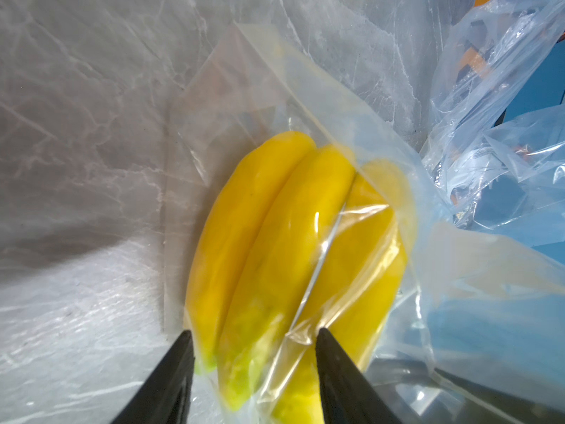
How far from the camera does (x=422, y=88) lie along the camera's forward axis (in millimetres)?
353

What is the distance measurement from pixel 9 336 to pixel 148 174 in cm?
8.2

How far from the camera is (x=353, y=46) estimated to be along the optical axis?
0.21 m

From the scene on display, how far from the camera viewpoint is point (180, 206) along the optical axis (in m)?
0.13

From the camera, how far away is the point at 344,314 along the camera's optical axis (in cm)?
10.2

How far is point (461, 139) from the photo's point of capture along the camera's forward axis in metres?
0.34

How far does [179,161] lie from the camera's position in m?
0.12

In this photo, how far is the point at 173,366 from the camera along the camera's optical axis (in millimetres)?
69

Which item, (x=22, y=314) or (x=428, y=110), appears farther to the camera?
(x=428, y=110)

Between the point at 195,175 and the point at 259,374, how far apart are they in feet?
0.31

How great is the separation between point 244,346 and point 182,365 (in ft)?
0.10

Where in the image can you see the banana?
(273, 227)

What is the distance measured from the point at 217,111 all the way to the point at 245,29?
0.150ft

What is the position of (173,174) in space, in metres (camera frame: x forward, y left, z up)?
(0.119, 0.058, 0.018)

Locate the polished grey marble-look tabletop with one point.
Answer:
(35, 147)

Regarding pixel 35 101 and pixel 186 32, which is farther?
pixel 186 32

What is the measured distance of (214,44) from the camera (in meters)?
0.12

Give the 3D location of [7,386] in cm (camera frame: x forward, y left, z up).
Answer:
(8.8, 11.5, -6.8)

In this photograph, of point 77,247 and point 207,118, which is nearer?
point 77,247
